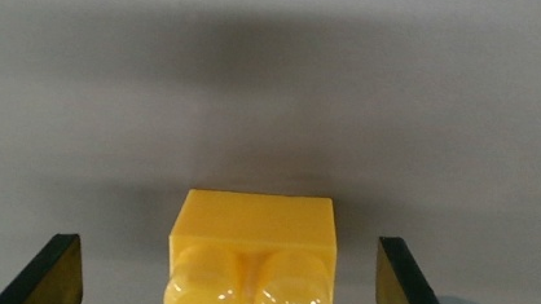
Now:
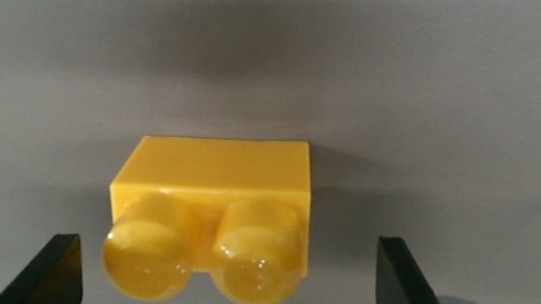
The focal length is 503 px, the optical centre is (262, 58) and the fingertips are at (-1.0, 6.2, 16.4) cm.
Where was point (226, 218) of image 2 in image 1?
[266, 267]
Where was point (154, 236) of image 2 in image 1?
[208, 282]
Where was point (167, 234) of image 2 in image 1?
[218, 280]
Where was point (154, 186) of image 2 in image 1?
[205, 238]
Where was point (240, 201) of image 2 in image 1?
[277, 252]
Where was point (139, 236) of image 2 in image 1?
[195, 282]
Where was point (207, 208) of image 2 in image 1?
[249, 256]
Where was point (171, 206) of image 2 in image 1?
[220, 255]
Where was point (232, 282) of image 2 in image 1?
out of view
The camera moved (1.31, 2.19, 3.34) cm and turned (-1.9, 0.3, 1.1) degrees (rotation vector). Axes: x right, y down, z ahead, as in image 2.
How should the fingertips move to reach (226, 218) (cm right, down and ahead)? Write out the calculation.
Same point in image 1: (266, 267)
Lens distortion: small
With the camera's turn undone = (266, 267) rotated by (1.9, -0.3, -1.1) degrees = (267, 248)
Disparity in x = 267 - 226 = 41 px
Pixels from centre = 267 - 262 = 5 px
Depth = (focal length × move right - pixels from centre × move ahead) / disparity = (503 × 1.31 - 5 × 3.34) / 41 = (658.93 - 16.7) / 41 = 642.23 / 41 = 15.7 cm
Right of the camera = (x - centre x) × depth / focal length = (226 - 262) × 15.7 / 503 = -1.1 cm
Down from the camera = (y - centre y) × depth / focal length = (218 - 58) × 15.7 / 503 = 5.0 cm
Offset = (right, down, depth) - fingertips = (-1.1, 5.0, 15.7) - (-1.0, 6.2, 16.4) = (-0.1, -1.2, -0.7) cm
Would the fingertips close on that exact spot? maybe
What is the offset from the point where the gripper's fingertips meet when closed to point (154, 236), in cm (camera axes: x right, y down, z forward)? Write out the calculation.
Same point in image 1: (208, 282)
Lens distortion: small
With the camera's turn undone = (208, 282) rotated by (1.9, -0.3, -1.1) degrees = (210, 263)
Disparity in x = 210 - 154 = 56 px
Pixels from centre = 210 - 262 = -52 px
Depth = (focal length × move right - pixels from centre × move ahead) / disparity = (503 × 1.31 - (-52) × 3.34) / 56 = (658.93 - (-173.68)) / 56 = 832.61 / 56 = 14.9 cm
Right of the camera = (x - centre x) × depth / focal length = (154 - 262) × 14.9 / 503 = -3.2 cm
Down from the camera = (y - centre y) × depth / focal length = (236 - 58) × 14.9 / 503 = 5.3 cm
Offset = (right, down, depth) - fingertips = (-3.2, 5.3, 14.9) - (-1.0, 6.2, 16.4) = (-2.2, -0.9, -1.5) cm
Would the fingertips close on that exact spot? maybe
